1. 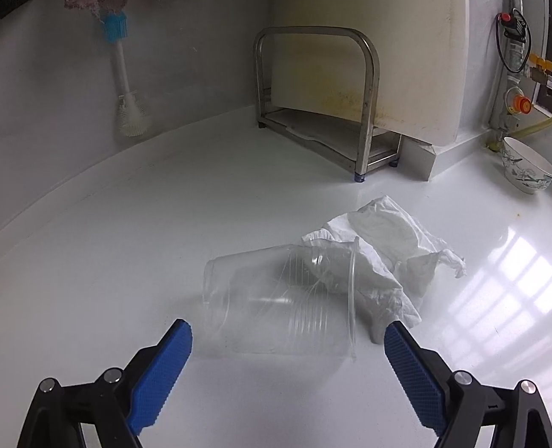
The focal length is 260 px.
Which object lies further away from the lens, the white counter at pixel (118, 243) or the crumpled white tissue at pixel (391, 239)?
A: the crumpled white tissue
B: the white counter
B: the white counter
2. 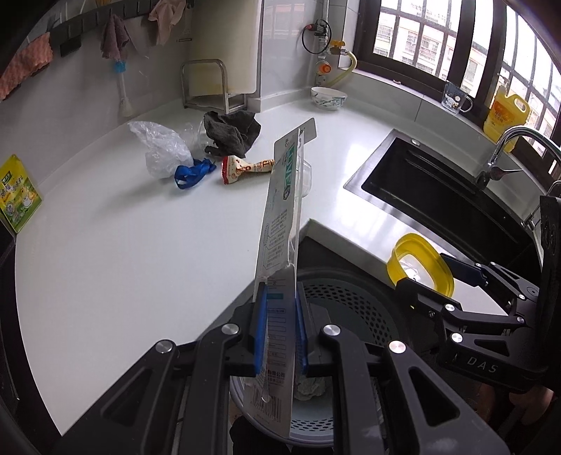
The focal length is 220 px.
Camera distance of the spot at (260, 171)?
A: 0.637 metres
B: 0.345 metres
B: 0.345 metres
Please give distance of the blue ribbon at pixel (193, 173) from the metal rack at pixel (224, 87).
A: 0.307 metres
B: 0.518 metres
A: 0.307 metres
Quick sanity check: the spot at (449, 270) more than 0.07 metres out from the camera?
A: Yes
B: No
A: Yes
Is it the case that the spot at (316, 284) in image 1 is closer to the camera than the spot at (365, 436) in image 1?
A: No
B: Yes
A: No
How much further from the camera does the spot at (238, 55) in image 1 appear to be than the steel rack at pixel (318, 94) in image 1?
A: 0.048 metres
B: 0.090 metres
A: 0.048 metres
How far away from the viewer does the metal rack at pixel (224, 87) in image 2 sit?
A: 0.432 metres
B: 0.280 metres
A: 0.432 metres
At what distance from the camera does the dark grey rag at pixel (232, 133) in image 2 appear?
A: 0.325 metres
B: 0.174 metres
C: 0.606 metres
A: 0.325 metres
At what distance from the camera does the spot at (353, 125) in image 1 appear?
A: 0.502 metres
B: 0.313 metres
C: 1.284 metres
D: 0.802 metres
B: 0.313 metres
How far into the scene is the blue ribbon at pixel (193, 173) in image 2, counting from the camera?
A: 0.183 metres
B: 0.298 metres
B: 0.298 metres
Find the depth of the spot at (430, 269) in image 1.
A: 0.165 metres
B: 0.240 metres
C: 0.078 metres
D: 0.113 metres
A: 0.165 metres
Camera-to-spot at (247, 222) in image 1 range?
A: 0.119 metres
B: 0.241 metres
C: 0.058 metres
B: 0.241 metres
